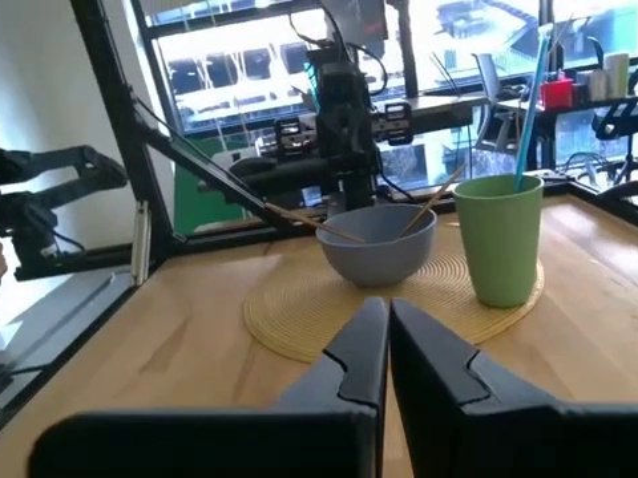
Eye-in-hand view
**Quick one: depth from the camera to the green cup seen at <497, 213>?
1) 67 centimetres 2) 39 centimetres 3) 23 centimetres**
2)

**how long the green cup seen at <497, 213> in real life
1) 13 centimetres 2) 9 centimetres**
1)

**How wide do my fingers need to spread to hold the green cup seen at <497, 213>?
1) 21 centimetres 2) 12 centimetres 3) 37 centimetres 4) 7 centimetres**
4)

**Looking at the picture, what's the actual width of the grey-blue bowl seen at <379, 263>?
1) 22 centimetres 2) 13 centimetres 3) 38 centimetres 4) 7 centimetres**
2)

